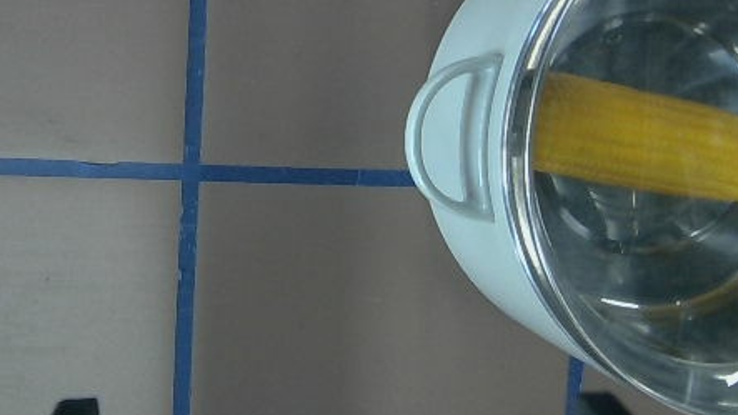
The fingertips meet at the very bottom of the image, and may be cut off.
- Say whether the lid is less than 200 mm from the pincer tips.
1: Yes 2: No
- 2
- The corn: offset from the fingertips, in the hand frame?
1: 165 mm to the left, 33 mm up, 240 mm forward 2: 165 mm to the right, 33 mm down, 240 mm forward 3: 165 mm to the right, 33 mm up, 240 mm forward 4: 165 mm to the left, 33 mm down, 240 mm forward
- 3
